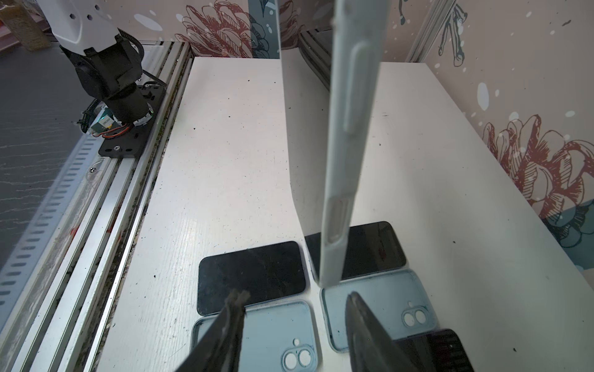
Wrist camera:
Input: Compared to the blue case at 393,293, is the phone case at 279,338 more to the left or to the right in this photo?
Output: left
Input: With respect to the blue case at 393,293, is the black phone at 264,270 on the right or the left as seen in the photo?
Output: left
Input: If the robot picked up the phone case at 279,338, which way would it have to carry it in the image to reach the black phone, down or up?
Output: up
